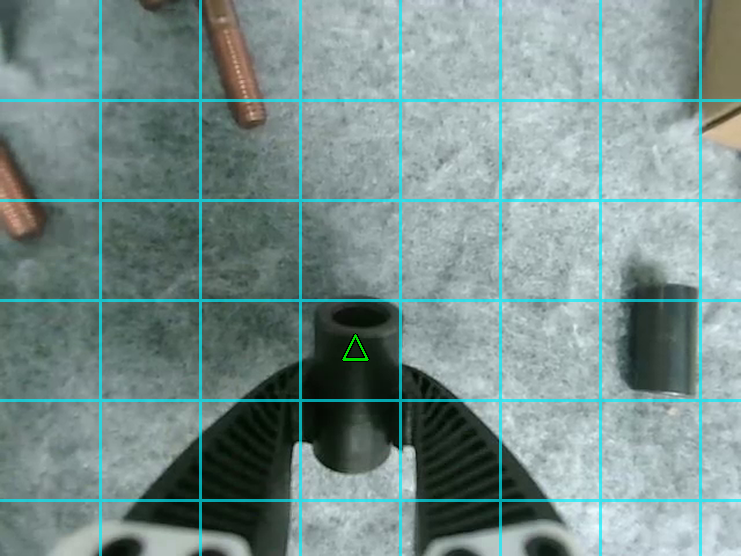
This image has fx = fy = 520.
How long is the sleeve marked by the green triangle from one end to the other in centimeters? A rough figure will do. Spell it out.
Four centimetres.
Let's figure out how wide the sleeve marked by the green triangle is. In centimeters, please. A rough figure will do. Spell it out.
Two centimetres.
